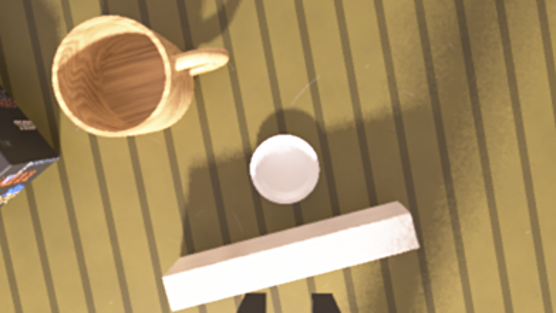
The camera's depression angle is 84°.
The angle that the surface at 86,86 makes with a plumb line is 1°.
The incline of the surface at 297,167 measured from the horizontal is 0°.
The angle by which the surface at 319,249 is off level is 0°.
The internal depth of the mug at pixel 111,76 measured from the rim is 0.070 m.
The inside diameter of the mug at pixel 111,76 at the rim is 0.071 m.
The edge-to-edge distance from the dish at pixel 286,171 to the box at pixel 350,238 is 0.022 m.
